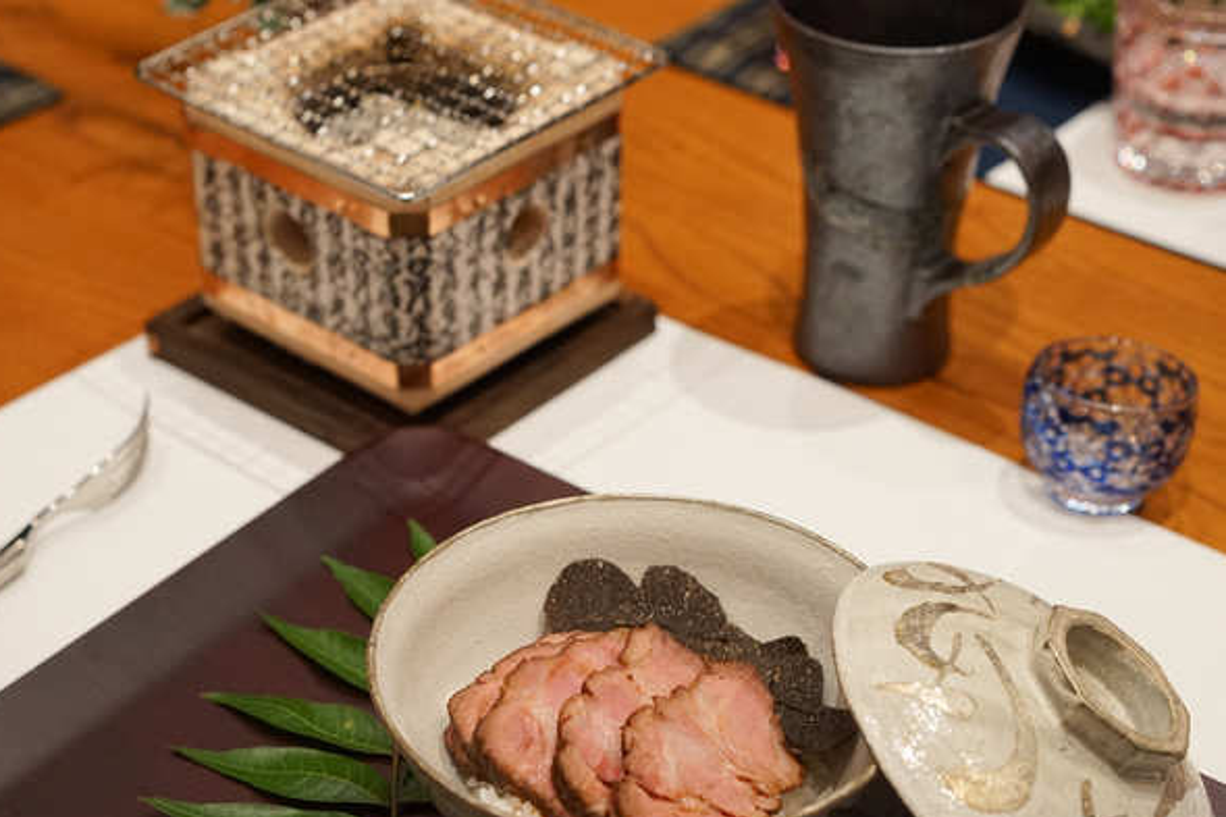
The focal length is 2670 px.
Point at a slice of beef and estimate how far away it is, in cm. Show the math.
Pixel: (607, 720)
Edge pixels: (566, 805), (663, 630)
Span in pixels = sqrt((663 - 566)^2 + (805 - 630)^2) = 200 px
Physical span ≈ 5.3 cm
Distance = focal length * physical span / span in pixels = 2670 * 5.3 / 200 = 70.8 cm
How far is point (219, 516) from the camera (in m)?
0.907
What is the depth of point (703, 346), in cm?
99.6
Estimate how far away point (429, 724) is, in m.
0.753
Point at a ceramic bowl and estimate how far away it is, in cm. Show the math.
Pixel: (510, 614)
Edge pixels: (389, 593), (859, 788)
Span in pixels = sqrt((859 - 389)^2 + (788 - 593)^2) = 509 px
Physical span ≈ 14.4 cm
Distance = focal length * physical span / span in pixels = 2670 * 14.4 / 509 = 75.5 cm
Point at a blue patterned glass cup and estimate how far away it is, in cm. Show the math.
Pixel: (1106, 420)
Edge pixels: (1069, 508), (1143, 344)
Span in pixels = sqrt((1143 - 1069)^2 + (508 - 344)^2) = 180 px
Physical span ≈ 6.0 cm
Distance = focal length * physical span / span in pixels = 2670 * 6.0 / 180 = 89.0 cm
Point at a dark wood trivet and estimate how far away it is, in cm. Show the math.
Pixel: (375, 414)
Edge pixels: (158, 356), (653, 327)
Span in pixels = sqrt((653 - 158)^2 + (356 - 327)^2) = 496 px
Physical span ≈ 17.9 cm
Distance = focal length * physical span / span in pixels = 2670 * 17.9 / 496 = 96.4 cm
